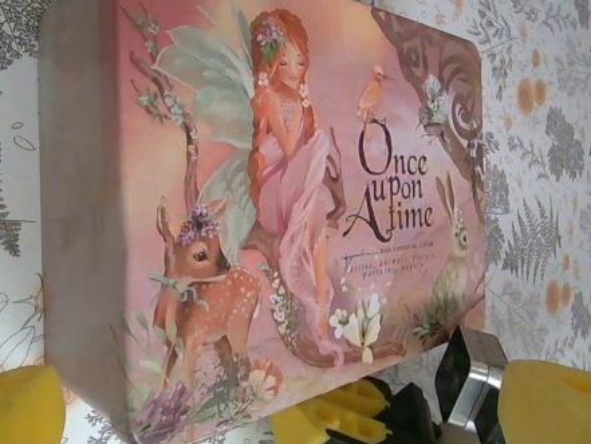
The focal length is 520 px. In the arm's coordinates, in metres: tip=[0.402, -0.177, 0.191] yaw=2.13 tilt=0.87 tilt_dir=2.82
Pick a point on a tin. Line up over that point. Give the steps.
Tin: pixel (280, 168)
Where the gripper would land: (6, 295)
Offset right in the image ≈ 0.078 m
Offset up in the image ≈ 0.051 m
Image right, in the arm's axes = (cos(yaw), sin(yaw)) = (cos(2.13), sin(2.13)) = (-0.531, 0.848)
Image up, in the arm's axes = (-sin(yaw), cos(yaw)) = (-0.848, -0.531)
Move = offset right * image right + offset up * image up = 0.078 * (-0.531, 0.848) + 0.051 * (-0.848, -0.531) = (-0.085, 0.039) m
Goal = tip + move = (0.402, -0.177) + (-0.085, 0.039) = (0.317, -0.138) m
Distance to move = sqrt((-0.085)^2 + 0.039^2) = 0.094 m
Lined up before the move (within 0.02 m)? 0.094 >= 0.02, so no
